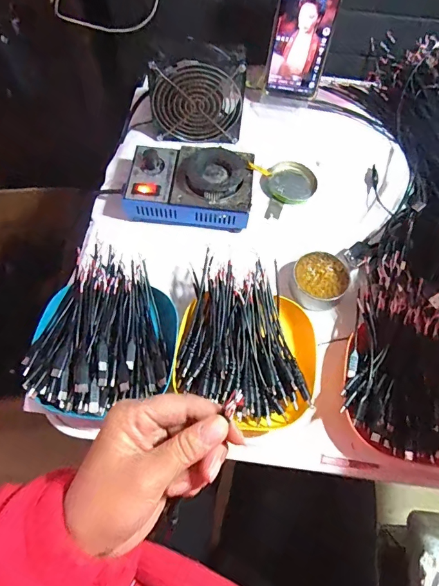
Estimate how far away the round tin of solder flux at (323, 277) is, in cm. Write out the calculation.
Opposite edges: (290, 281), (350, 281)
Real size ~ 7.0 cm
Size in pixels = 350 - 290 = 60 px
Focal length ~ 400 px
Depth = focal length * real size / size in pixels = 400 * 7.0 / 60 = 46.7 cm
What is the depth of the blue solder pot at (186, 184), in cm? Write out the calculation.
Opposite edges: (128, 179), (252, 192)
Real size ~ 15.4 cm
Size in pixels = sqrt((252 - 128)**2 + (192 - 179)**2) = 125 px
Depth = focal length * real size / size in pixels = 400 * 15.4 / 125 = 49.3 cm
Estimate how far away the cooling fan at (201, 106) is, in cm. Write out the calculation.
Opposite edges: (149, 100), (243, 100)
Real size ~ 12.2 cm
Size in pixels = 243 - 149 = 94 px
Depth = focal length * real size / size in pixels = 400 * 12.2 / 94 = 51.9 cm
